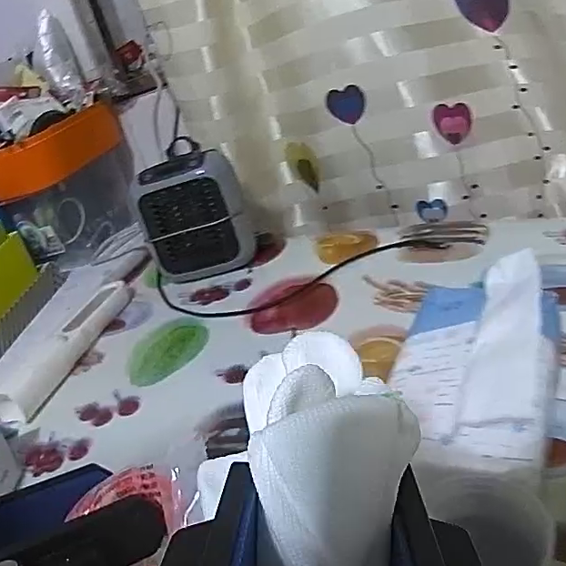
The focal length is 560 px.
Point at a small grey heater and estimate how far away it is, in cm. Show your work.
Position in the image: (188, 203)
Edges: (170, 154), (217, 273)
Span in pixels = √((217 − 170)² + (273 − 154)²) = 128 px
Physical span ≈ 13.8 cm
Distance = focal length × physical span ÷ span in pixels = 560 × 13.8 ÷ 128 = 60.4 cm
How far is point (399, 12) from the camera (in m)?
0.54
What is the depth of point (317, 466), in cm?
10.1
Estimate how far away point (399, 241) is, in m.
0.56
